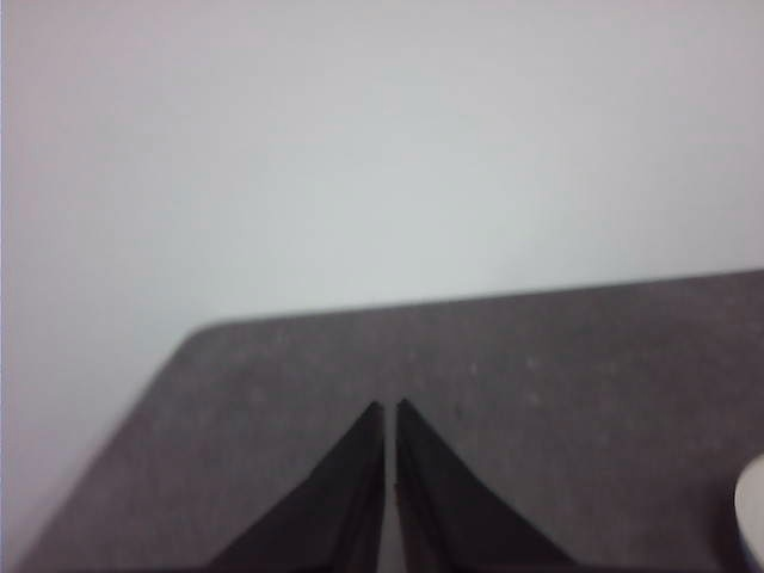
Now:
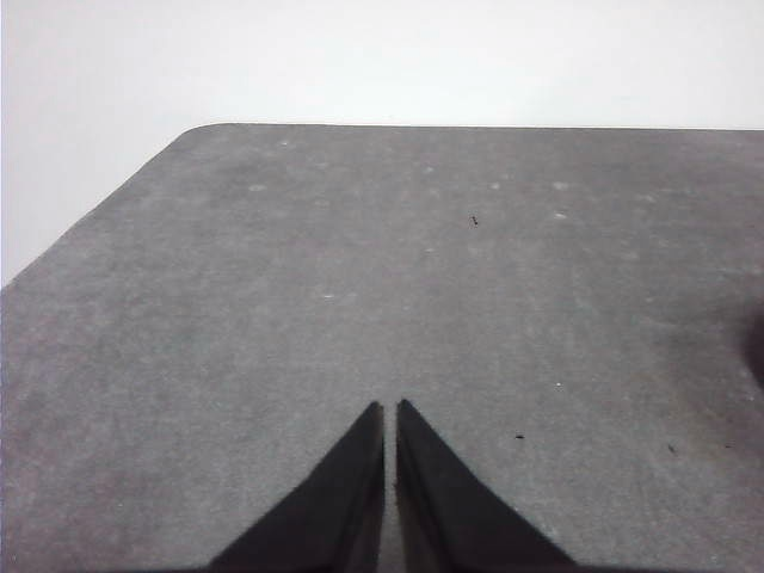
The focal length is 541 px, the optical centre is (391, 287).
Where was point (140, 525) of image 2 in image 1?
out of view
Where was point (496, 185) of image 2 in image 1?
[472, 367]
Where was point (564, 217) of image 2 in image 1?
[536, 399]
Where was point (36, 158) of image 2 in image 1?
[48, 371]
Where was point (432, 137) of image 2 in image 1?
[411, 316]
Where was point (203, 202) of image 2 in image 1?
[209, 419]
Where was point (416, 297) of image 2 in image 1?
hidden
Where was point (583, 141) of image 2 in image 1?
[545, 306]
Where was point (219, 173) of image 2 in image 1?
[221, 382]
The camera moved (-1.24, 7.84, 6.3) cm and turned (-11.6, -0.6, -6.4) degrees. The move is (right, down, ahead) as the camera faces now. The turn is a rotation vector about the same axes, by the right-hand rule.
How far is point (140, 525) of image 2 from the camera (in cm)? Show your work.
In image 1: out of view, so can't triangulate
Depth ≈ 22.6 cm
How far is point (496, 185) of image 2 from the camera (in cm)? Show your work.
In image 1: (472, 367)
Lens distortion: small
Without the rotation = (472, 367) rotated by (11.6, 0.6, 6.4) degrees = (474, 266)
Shift in y = 266 - 185 = 81 px
Pixels from centre = 266 - 287 = -21 px
Depth = (focal length * move down - pixels from centre * move ahead) / shift = (541 * 7.84 - (-21) * 6.3) / 81 = (4241.44 - (-132.3)) / 81 = 4373.74 / 81 = 54.0 cm
